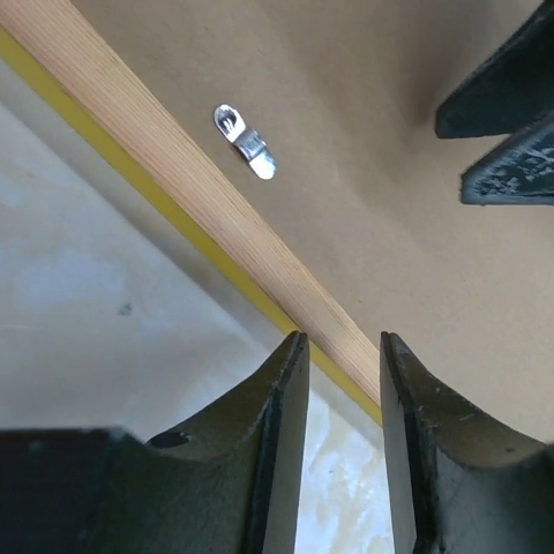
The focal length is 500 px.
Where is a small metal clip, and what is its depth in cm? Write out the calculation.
Pixel: (244, 137)
Edge pixels: (217, 107), (274, 174)
Size in pixels = sqrt((274 - 217)^2 + (174 - 107)^2) = 88 px
Real size ≈ 2.6 cm
Depth = focal length * real size / size in pixels = 500 * 2.6 / 88 = 14.8 cm
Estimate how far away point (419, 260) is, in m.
0.21
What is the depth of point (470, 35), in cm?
20.4
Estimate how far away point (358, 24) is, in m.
0.17
